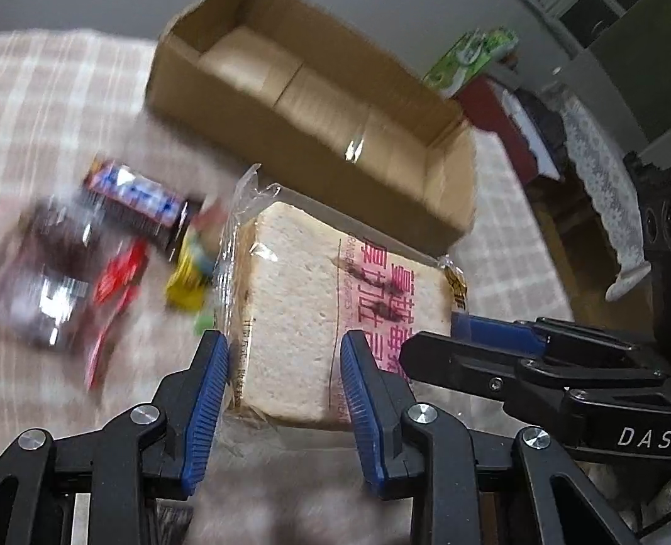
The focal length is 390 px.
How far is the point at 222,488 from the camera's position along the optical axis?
0.173 m

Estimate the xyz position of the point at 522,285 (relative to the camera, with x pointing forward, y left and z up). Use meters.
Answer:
(0.407, -0.215, -0.018)

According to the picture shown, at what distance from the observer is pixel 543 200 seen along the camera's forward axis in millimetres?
1197

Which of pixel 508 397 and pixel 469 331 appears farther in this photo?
pixel 469 331

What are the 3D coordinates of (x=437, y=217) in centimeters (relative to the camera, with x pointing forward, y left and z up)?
(25.6, -7.0, 3.6)

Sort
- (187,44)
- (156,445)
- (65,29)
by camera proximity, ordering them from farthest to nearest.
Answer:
(65,29)
(187,44)
(156,445)

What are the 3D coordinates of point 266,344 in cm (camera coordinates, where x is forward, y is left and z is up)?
(11.6, 2.1, -2.2)

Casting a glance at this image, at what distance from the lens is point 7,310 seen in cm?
13.1

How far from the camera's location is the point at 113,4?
498mm

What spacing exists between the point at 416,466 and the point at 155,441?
5.5 centimetres

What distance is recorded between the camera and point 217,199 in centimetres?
22.2

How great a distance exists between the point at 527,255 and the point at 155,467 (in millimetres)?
472

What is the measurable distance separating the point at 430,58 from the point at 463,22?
0.142 m

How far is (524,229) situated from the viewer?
0.464 meters

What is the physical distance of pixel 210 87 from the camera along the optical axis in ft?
0.673

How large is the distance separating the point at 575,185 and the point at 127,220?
5.294 feet

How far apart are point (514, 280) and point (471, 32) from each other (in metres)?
0.756

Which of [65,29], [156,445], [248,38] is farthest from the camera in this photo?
[65,29]

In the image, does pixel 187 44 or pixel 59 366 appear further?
pixel 187 44

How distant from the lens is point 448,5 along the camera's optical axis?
0.724 meters

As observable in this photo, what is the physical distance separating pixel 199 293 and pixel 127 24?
679mm

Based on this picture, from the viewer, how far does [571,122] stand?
3.532 ft

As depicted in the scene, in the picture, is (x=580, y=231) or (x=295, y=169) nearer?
(x=295, y=169)
